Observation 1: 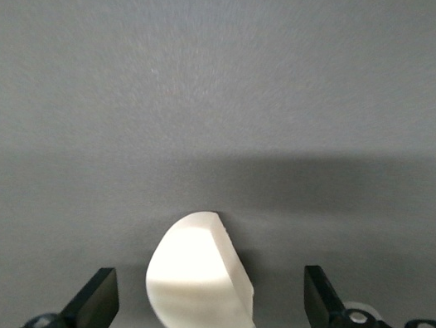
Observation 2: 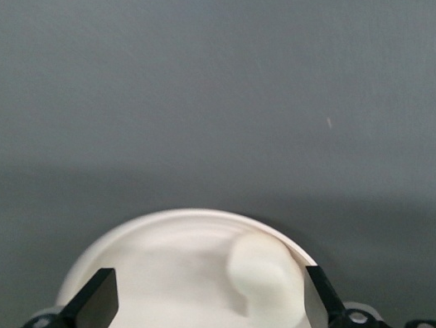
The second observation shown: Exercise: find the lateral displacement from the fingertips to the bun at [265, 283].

right by 1.2 inches

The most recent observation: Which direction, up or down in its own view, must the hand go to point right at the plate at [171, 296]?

down

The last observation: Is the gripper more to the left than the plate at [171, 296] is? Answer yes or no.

no

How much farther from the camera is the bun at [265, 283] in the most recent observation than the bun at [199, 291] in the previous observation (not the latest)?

2.4 inches

